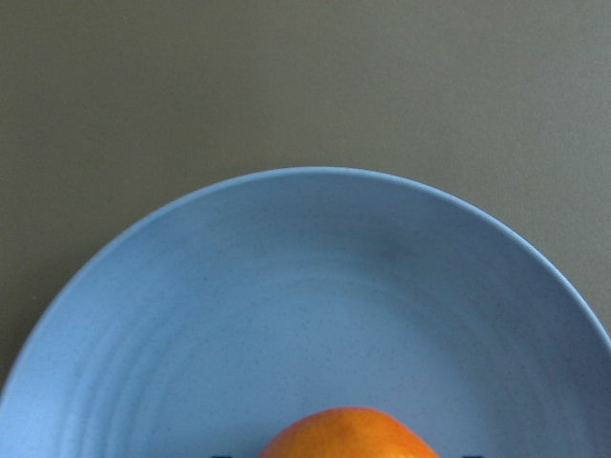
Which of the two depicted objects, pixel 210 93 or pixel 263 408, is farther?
pixel 210 93

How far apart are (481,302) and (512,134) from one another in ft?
0.26

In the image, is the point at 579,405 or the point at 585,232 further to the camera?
the point at 585,232

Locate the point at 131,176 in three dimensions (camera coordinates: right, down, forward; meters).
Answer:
(-0.077, -0.023, 0.193)

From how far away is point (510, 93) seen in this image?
200mm

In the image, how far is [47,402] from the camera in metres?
0.15

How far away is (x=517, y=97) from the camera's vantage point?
0.20 meters

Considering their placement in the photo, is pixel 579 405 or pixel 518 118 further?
pixel 518 118

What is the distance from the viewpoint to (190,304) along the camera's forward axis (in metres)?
0.17

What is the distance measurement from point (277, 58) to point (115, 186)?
0.301 ft

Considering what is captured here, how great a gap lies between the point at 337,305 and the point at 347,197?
0.148 feet

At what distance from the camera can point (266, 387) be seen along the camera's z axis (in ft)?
0.58

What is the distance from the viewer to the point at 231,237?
0.561 ft

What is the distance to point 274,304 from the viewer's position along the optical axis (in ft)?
0.59

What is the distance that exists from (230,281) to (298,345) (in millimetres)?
38

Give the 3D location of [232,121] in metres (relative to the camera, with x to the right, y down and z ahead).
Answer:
(-0.033, -0.047, 0.197)

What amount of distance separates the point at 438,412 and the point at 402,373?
21mm

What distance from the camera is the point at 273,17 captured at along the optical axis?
20.4 centimetres

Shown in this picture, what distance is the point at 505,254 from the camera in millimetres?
171

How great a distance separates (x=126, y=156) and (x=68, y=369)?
90 mm

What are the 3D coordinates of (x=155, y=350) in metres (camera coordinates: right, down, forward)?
(-0.059, 0.048, 0.171)
